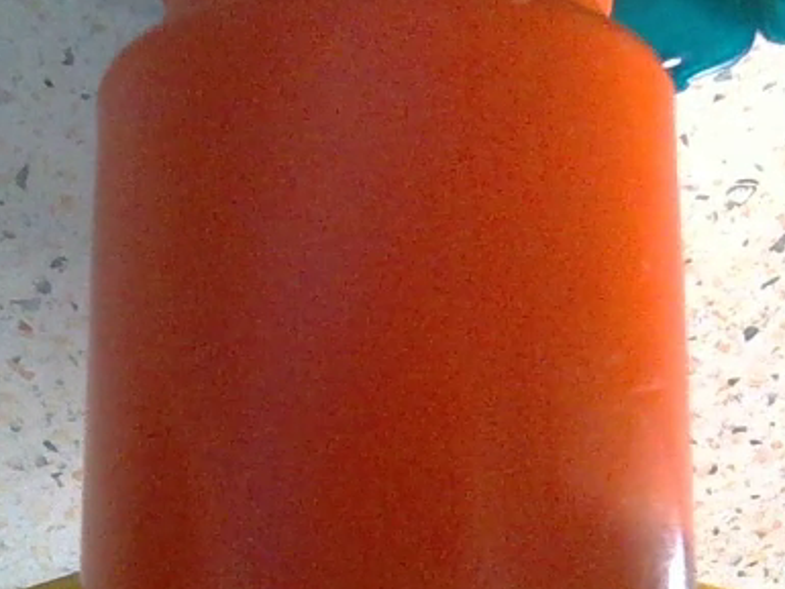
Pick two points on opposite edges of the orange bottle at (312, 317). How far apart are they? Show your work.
Real size ≈ 5.0 cm
Opposite edges: (92, 317), (684, 317)
Apparent size = 684 - 92 = 592 px
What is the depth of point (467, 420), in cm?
5.6
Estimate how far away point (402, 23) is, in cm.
5.8
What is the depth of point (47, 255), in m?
0.127
